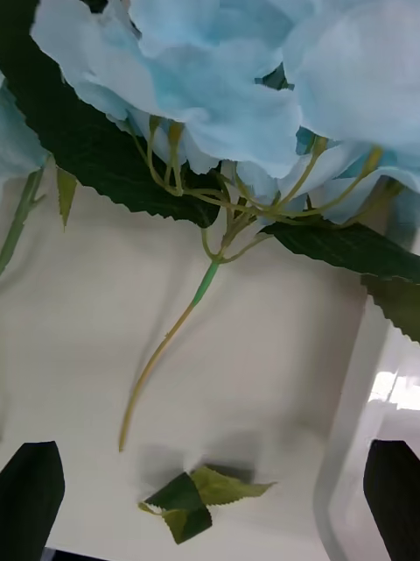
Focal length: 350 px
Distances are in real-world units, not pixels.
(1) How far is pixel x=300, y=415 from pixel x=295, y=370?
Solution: 3.6 cm
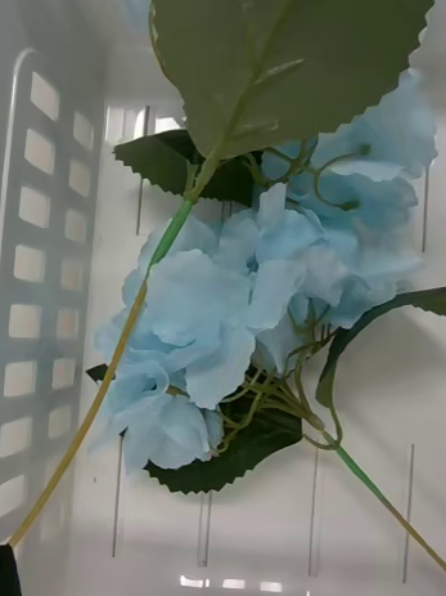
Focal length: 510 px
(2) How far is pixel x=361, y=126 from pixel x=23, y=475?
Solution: 21.5 cm
